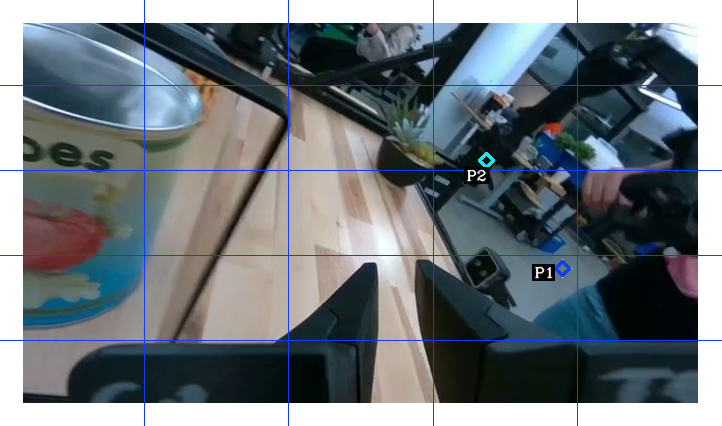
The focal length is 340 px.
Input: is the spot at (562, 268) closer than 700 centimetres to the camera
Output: Yep
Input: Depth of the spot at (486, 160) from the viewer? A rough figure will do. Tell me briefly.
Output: Somewhere near 88 centimetres.
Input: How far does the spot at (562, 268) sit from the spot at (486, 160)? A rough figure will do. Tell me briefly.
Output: 337 centimetres
